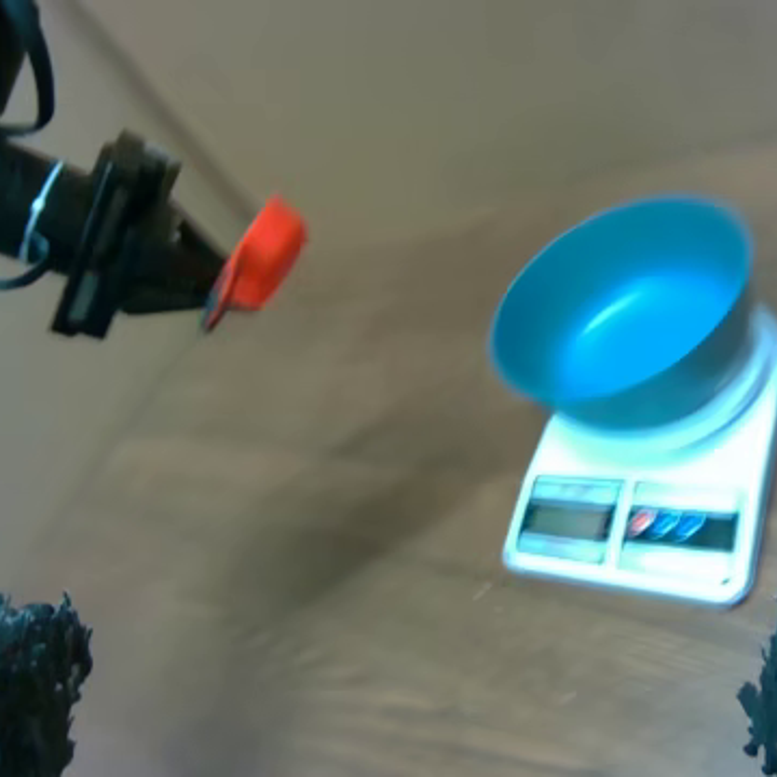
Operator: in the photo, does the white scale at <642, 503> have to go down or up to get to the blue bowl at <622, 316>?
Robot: Up.
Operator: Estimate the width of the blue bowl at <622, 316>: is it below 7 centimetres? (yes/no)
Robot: No.
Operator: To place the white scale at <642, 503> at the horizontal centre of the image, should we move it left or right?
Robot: Left.
